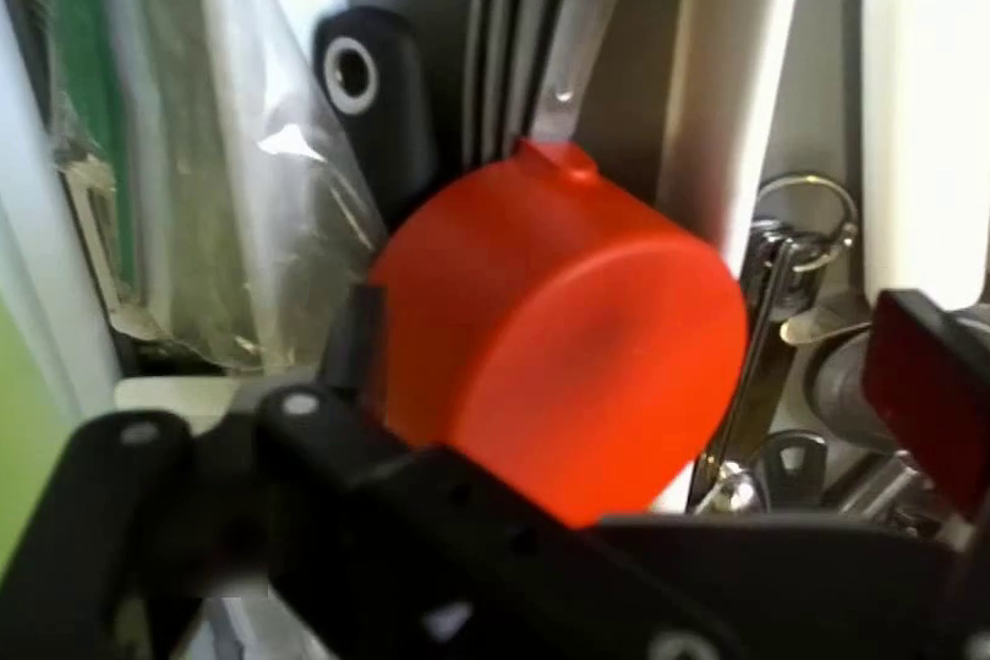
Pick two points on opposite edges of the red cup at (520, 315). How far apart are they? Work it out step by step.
Real size ≈ 9.4 cm
Opposite edges: (403, 227), (701, 450)
Apparent size = sqrt((701 - 403)^2 + (450 - 227)^2) = 372 px
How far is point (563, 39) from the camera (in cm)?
21.1
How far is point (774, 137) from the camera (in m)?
0.234
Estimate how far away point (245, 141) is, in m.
0.201
